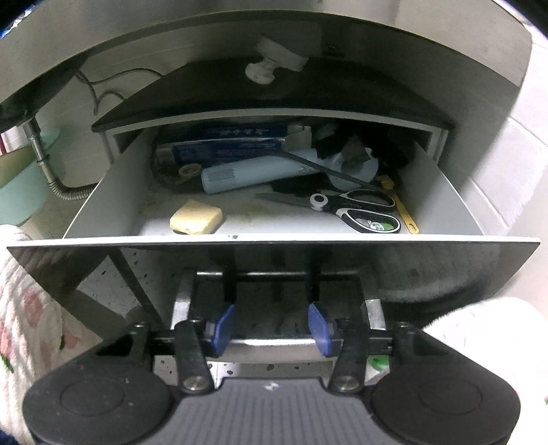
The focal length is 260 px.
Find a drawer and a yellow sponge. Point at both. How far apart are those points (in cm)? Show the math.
Drawer: at (103, 205), depth ~ 24.2 cm
Yellow sponge: at (196, 217), depth ~ 29.6 cm
Difference across the image ~ 10.2 cm
Depth difference = 29.6 - 24.2 = 5.4 cm
Distance = sqrt(difference across the image**2 + depth difference**2) = sqrt(10.2**2 + 5.4**2) = 11.5 cm
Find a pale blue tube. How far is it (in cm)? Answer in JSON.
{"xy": [253, 175], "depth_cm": 33.5}
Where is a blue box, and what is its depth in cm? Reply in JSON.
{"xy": [223, 145], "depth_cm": 35.3}
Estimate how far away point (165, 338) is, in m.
0.09
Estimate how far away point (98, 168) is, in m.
0.69
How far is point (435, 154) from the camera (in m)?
0.28
